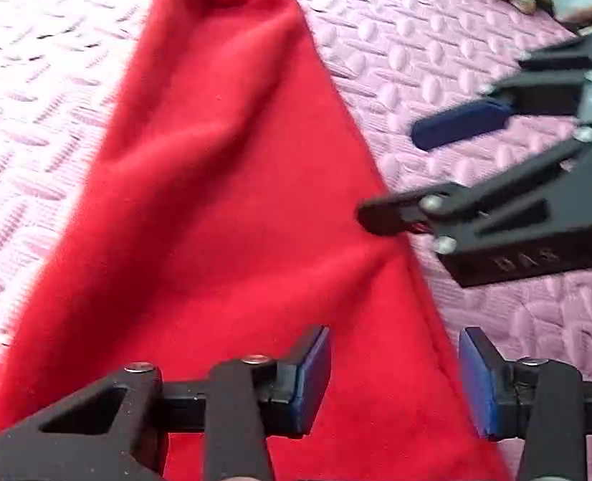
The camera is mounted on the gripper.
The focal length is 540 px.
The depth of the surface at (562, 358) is 22.6 centimeters.
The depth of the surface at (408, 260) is 22.7 centimeters.
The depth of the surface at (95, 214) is 19.4 centimeters.
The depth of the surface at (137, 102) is 24.4 centimeters.
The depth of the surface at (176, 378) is 17.9 centimeters.
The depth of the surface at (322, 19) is 37.0 centimeters.
